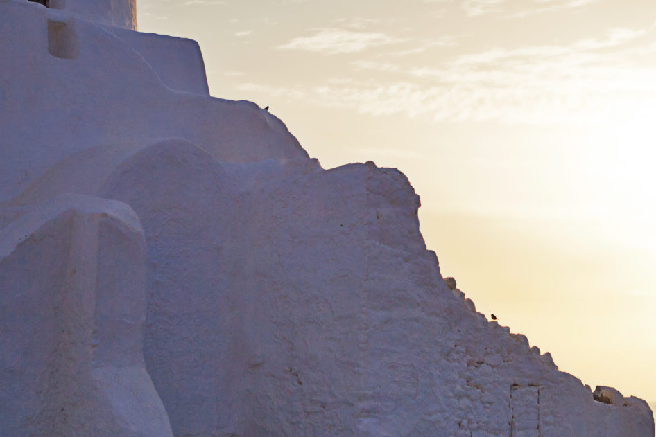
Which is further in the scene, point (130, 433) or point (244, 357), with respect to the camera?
point (244, 357)

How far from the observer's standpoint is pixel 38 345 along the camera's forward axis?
9.61 m

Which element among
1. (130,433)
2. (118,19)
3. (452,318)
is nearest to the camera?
(130,433)

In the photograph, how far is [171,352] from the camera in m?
10.7

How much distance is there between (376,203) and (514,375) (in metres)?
2.31

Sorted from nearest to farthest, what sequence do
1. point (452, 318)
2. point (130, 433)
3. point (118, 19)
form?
1. point (130, 433)
2. point (452, 318)
3. point (118, 19)

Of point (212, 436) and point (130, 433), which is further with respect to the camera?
point (212, 436)

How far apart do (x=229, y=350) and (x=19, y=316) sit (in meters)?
2.27

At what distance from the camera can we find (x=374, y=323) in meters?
10.3

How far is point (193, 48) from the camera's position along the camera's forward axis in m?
14.9

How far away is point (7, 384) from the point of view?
30.9 ft

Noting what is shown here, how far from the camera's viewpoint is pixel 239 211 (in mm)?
11331

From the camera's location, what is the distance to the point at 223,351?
11.1 metres

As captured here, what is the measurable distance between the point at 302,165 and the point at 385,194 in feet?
3.22

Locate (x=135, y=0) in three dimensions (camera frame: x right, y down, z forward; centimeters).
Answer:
(-249, -285, 1504)

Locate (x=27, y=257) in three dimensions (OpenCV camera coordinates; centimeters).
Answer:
(-243, 31, 957)

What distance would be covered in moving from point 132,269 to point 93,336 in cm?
65

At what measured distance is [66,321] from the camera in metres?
9.69

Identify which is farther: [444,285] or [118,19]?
[118,19]

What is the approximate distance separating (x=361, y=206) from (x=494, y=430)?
102 inches

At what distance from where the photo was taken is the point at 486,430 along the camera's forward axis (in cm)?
1094

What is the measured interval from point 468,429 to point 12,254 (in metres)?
4.44

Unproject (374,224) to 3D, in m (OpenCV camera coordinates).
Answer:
(0.43, 0.05, 10.44)
